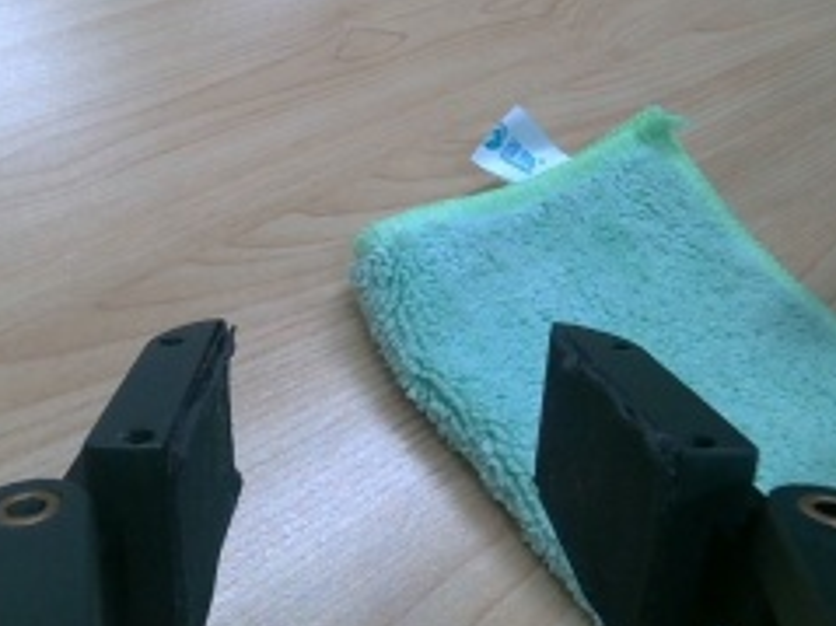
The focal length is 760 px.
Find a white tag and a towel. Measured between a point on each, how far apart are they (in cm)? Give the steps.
White tag: at (519, 145), depth ≈ 22.3 cm
Towel: at (718, 326), depth ≈ 20.7 cm
Gap across the image ≈ 7.5 cm
Depth gap = 22.3 - 20.7 = 1.6 cm
Distance = sqrt(gap across the image^2 + depth gap^2) = sqrt(7.5^2 + 1.6^2) = 7.7 cm
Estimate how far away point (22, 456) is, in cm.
16.5
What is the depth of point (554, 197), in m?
0.214
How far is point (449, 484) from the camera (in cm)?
17.8
